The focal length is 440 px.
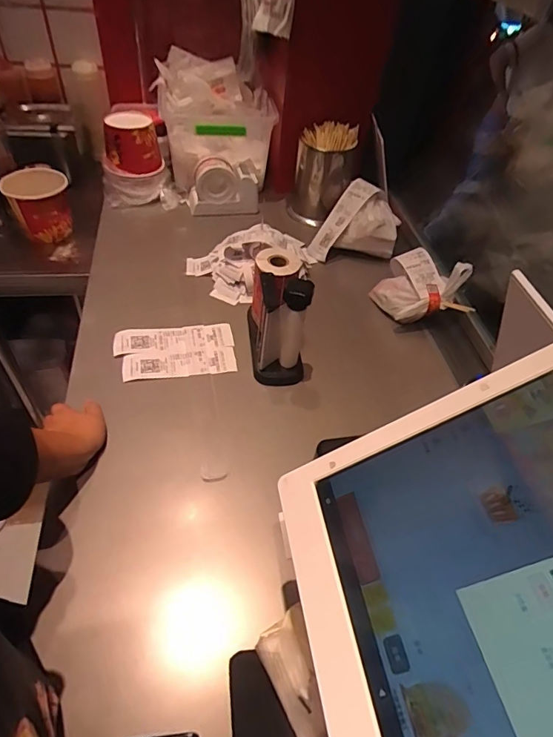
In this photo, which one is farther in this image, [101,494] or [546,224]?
[546,224]

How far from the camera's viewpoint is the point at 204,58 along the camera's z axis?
1.093 meters

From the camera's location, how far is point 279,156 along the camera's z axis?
105.6cm

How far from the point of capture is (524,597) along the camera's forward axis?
0.255 m

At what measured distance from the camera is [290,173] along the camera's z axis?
3.395ft

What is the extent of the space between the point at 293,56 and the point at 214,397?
72.8 centimetres

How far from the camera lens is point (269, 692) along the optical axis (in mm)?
409

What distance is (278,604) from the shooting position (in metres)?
0.488

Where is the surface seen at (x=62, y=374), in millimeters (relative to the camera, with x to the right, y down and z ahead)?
(-617, 16, 1283)

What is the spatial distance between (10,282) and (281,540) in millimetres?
758

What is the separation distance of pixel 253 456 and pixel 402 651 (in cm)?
35.4

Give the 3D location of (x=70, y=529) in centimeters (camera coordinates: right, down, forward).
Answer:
(-24.1, 18.8, 51.8)

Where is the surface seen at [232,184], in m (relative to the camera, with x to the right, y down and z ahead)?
(-0.097, -0.406, 0.981)

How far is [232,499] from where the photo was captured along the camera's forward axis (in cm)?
56.3

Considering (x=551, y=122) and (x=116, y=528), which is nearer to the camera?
(x=116, y=528)

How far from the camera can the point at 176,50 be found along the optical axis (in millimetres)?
1023

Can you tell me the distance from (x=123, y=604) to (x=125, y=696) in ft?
0.264

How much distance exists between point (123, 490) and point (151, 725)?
0.801ft

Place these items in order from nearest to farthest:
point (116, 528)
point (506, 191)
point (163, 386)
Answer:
point (116, 528)
point (163, 386)
point (506, 191)

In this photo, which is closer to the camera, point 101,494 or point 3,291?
point 101,494

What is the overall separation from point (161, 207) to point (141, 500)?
72.2 centimetres

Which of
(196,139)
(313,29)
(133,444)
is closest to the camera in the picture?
(133,444)

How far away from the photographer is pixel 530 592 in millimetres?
255
